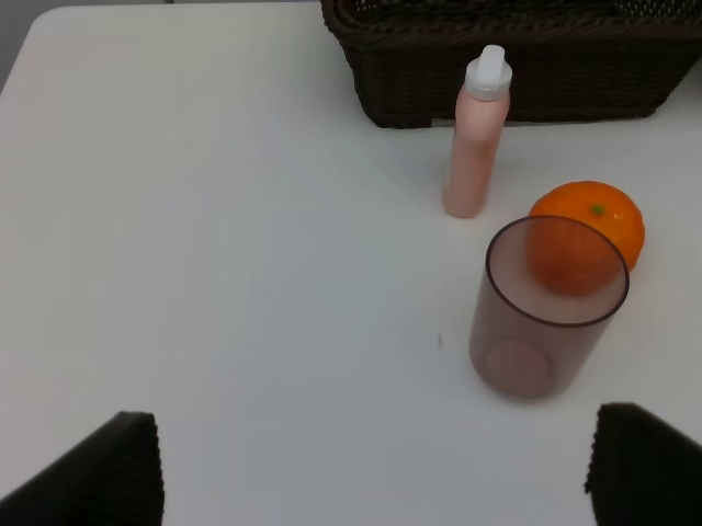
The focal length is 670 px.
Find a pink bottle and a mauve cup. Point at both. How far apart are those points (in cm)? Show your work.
Pink bottle: at (484, 98), depth ≈ 41.2 cm
Mauve cup: at (554, 285), depth ≈ 37.8 cm
Gap in the image plane ≈ 11.9 cm
Depth gap = 41.2 - 37.8 = 3.4 cm
Total distance = √(gap in the image plane² + depth gap²) = √(11.9² + 3.4²) = 12.4 cm
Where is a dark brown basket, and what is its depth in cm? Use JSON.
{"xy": [590, 60], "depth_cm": 47.8}
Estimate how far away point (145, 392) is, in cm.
40.7
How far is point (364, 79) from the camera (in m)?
0.494
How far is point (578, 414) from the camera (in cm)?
39.8
